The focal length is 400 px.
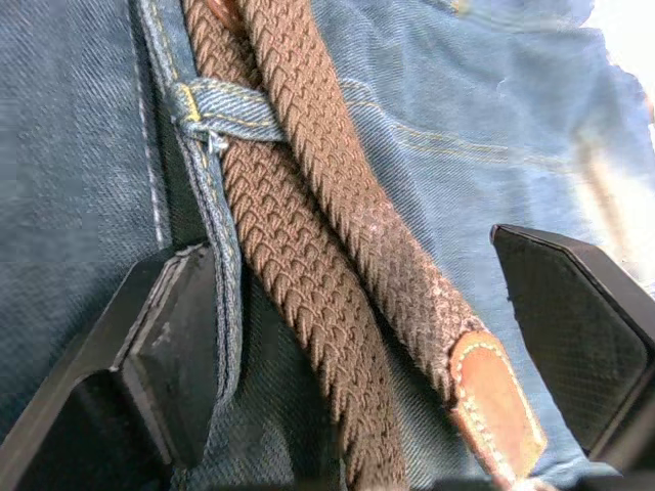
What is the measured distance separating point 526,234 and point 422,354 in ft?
0.114

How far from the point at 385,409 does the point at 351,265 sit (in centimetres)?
3.2

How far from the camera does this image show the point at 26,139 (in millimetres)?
82

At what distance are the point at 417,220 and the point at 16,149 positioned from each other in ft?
0.345

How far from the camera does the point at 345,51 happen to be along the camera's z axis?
13.7 centimetres

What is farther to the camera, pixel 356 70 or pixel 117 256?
pixel 356 70

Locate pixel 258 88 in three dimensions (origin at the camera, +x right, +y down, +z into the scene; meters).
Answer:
(-0.017, -0.038, 0.098)

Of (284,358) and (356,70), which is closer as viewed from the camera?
(284,358)

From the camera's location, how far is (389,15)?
0.157 m

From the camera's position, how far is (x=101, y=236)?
3.43 inches

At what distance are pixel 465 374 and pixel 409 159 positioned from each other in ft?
0.273

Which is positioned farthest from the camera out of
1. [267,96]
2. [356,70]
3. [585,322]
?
[356,70]

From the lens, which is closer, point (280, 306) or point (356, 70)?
point (280, 306)

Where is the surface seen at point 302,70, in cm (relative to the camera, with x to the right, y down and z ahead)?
(-0.6, -4.4, 10.2)

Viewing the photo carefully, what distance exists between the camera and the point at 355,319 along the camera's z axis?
90 mm

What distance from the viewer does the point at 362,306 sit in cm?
9.2

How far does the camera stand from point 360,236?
0.094m

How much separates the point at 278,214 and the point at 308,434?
4.9 cm

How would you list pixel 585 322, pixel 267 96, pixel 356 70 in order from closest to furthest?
pixel 585 322 → pixel 267 96 → pixel 356 70

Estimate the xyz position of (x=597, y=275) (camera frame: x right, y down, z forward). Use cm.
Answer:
(4.6, 0.6, 6.8)

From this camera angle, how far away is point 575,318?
7.2cm

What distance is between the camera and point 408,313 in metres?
0.091

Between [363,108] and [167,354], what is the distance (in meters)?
0.097
